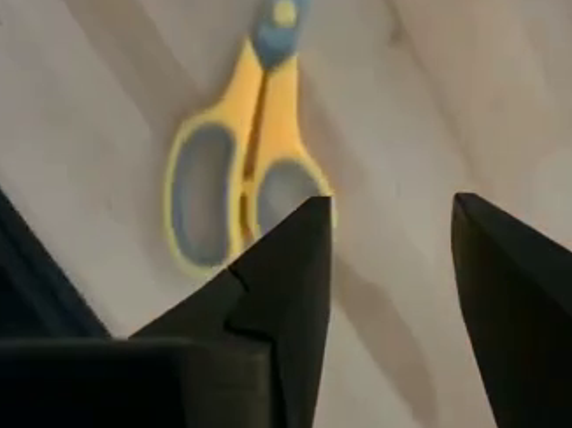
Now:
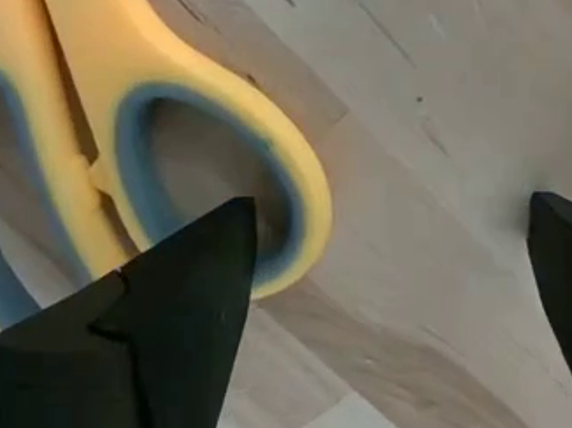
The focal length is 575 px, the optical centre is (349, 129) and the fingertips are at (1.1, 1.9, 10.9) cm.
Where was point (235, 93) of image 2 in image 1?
[320, 169]
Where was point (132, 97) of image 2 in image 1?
[277, 161]
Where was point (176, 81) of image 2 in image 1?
[298, 159]
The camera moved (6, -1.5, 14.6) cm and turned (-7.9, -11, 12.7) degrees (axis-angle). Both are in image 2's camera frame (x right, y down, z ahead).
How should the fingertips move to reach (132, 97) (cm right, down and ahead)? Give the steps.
Same point in image 1: (277, 161)
Lens distortion: small
Without the rotation = (277, 161) rotated by (7.9, 11, -12.7) degrees = (387, 85)
Disparity in x = 387 - 132 = 255 px
Pixels from centre = 387 - 349 = 38 px
Depth = (focal length × move right - pixels from centre × move ahead) / disparity = (575 × 6 - 38 × 14.6) / 255 = (3450 - 554.8) / 255 = 2895.2 / 255 = 11.4 cm
Right of the camera = (x - centre x) × depth / focal length = (132 - 349) × 11.4 / 575 = -4.3 cm
Down from the camera = (y - centre y) × depth / focal length = (97 - 129) × 11.4 / 575 = -0.6 cm
Offset = (right, down, depth) - fingertips = (-4.3, -0.6, 11.4) - (1.1, 1.9, 10.9) = (-5.4, -2.5, 0.5) cm
Between the fingers? no
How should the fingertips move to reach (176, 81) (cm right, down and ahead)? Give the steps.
Same point in image 1: (298, 159)
Lens distortion: small
Without the rotation = (298, 159) rotated by (7.9, 11, -12.7) degrees = (407, 78)
Disparity in x = 407 - 176 = 231 px
Pixels from centre = 407 - 349 = 58 px
Depth = (focal length × move right - pixels from centre × move ahead) / disparity = (575 × 6 - 58 × 14.6) / 231 = (3450 - 846.8) / 231 = 2603.2 / 231 = 11.3 cm
Right of the camera = (x - centre x) × depth / focal length = (176 - 349) × 11.3 / 575 = -3.4 cm
Down from the camera = (y - centre y) × depth / focal length = (81 - 129) × 11.3 / 575 = -0.9 cm
Offset = (right, down, depth) - fingertips = (-3.4, -0.9, 11.3) - (1.1, 1.9, 10.9) = (-4.5, -2.8, 0.4) cm
Between the fingers? no
